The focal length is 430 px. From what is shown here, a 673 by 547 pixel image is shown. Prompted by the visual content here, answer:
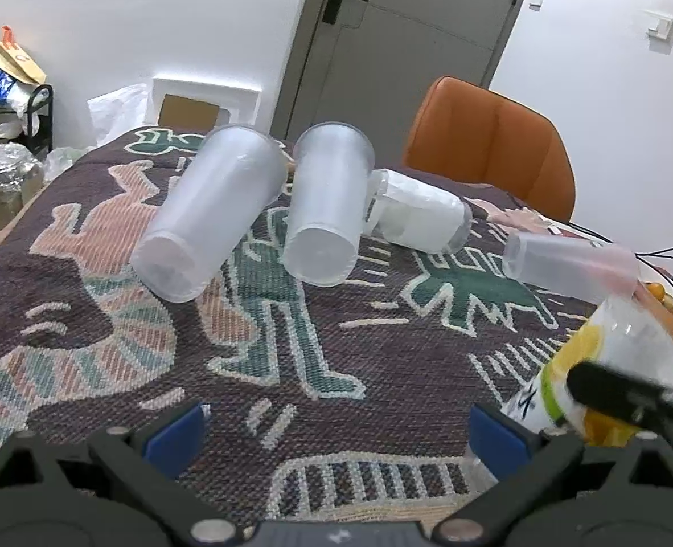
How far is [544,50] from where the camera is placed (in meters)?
1.339

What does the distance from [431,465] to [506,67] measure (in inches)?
72.12

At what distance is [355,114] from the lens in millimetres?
1725

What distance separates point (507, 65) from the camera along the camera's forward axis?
1.569m

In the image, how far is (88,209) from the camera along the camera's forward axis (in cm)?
32.3

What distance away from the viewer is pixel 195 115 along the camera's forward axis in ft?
5.120

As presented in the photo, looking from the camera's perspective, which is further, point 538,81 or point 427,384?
point 538,81

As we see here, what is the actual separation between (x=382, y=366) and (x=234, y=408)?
10.9cm

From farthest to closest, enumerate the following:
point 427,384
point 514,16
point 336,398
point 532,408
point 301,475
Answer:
point 514,16 → point 427,384 → point 336,398 → point 301,475 → point 532,408

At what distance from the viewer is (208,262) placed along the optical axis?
0.262 metres

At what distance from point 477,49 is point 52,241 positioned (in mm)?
1838

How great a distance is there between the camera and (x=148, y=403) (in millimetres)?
201

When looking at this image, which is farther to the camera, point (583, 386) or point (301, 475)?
point (301, 475)

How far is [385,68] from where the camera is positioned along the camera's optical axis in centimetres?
161.9

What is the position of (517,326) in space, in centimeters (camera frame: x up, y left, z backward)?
(-4.7, -16.7, -36.4)

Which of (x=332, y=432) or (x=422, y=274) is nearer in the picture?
(x=332, y=432)

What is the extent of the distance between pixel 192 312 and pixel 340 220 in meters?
0.124

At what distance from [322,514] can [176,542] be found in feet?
0.488

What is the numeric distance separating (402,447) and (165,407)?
0.135 meters

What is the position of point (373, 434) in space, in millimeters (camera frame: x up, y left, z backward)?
(-92, -21, -230)

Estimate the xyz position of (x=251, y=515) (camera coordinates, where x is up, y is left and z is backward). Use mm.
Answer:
(-111, 40, -170)

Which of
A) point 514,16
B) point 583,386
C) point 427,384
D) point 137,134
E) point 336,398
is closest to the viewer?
point 583,386

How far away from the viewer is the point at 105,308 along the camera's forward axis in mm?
246
